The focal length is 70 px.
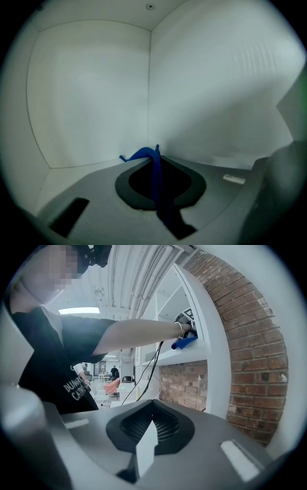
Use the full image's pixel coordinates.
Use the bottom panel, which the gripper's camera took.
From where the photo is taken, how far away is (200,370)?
47.5cm

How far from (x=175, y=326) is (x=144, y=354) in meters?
0.616

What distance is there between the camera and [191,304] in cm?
19.9

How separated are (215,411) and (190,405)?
45.6 centimetres

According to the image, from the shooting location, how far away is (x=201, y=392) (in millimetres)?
454

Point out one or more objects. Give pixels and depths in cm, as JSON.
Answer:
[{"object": "shelf", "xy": [187, 354], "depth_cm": 27.3}, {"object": "cloth", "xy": [184, 342], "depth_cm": 21.3}]

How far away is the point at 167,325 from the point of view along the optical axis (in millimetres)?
235

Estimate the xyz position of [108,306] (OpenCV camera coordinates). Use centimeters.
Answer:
(-125.2, -164.9, 147.7)

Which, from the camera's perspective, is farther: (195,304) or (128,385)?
(128,385)

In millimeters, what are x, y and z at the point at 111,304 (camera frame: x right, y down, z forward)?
(-1117, -1673, 1445)

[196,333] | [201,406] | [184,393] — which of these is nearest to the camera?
[196,333]

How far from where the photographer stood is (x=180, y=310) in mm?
387

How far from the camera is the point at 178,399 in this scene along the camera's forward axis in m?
0.662

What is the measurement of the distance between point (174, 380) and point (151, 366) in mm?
308

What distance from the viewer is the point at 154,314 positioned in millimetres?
788

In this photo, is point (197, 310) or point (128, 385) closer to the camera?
point (197, 310)

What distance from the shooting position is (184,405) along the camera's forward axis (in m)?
0.596

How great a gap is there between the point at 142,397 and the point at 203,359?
0.698m
